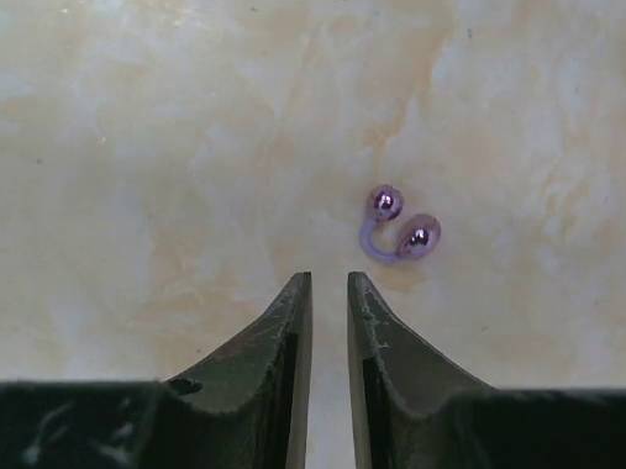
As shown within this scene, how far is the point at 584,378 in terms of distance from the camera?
0.235 meters

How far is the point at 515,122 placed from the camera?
198 millimetres

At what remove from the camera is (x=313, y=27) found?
175 mm

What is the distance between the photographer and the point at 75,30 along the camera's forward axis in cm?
16.2

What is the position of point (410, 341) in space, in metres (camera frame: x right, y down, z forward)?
(0.018, 0.020, 0.099)

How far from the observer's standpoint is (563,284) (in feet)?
0.723

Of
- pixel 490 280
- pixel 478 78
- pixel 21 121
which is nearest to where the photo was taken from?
pixel 21 121

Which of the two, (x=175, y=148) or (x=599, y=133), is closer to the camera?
(x=175, y=148)

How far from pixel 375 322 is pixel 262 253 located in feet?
0.289

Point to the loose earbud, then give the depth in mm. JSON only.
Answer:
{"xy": [398, 228], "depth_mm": 198}

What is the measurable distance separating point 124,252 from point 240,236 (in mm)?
38

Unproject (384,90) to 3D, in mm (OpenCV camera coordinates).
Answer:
(25, -50, 185)

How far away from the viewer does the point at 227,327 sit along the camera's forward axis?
194 mm

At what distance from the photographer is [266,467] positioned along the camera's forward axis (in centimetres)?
7.5

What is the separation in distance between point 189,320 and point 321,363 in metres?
0.052

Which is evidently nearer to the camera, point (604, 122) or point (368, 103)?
point (368, 103)

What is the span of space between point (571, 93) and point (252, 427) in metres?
0.190

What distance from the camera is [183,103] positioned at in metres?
0.173
